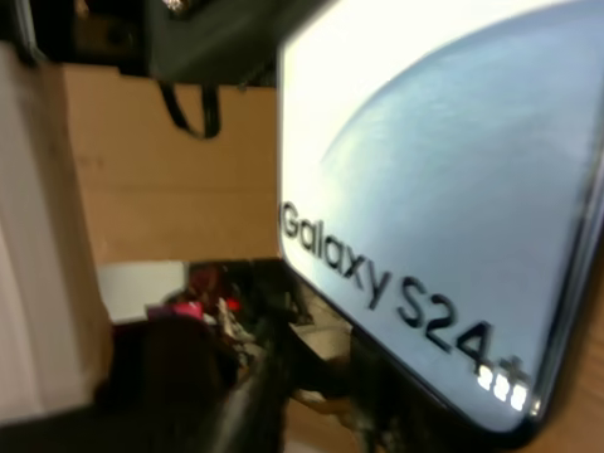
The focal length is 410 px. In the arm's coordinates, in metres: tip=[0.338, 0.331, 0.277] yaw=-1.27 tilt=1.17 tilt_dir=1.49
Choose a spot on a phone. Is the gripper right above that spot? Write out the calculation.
Phone: at (438, 277)
Where the gripper would land: right of the picture
Offset right in the picture ~ 0.034 m (measured parallel to the ground, though from here the point appears left of the landing spot)
Offset up in the picture ~ 0.029 m
Picture right, in the arm's axes = (cos(yaw), sin(yaw)) = (cos(-1.27), sin(-1.27)) = (0.296, -0.955)
Picture up, in the arm's axes = (-sin(yaw), cos(yaw)) = (0.955, 0.296)
Move = offset right * picture right + offset up * picture up = 0.034 * (0.296, -0.955) + 0.029 * (0.955, 0.296) = (0.038, -0.024) m
Target = tip + move = (0.338, 0.331) + (0.038, -0.024) = (0.376, 0.307) m
Length of the move = sqrt(0.038**2 + (-0.024)**2) = 0.045 m
Lined up (within 0.02 m)? 0.045 >= 0.02, so no
